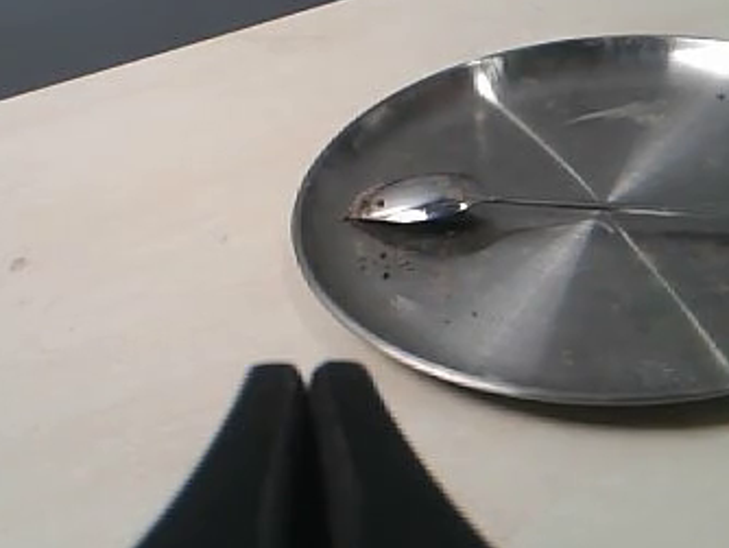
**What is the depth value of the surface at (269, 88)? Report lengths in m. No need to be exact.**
Roughly 0.63m.

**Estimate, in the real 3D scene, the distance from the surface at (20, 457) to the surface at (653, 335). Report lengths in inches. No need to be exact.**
Close to 9in.

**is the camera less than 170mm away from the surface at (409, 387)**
Nope.

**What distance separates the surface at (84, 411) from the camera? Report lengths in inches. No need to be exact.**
I'd say 17in.

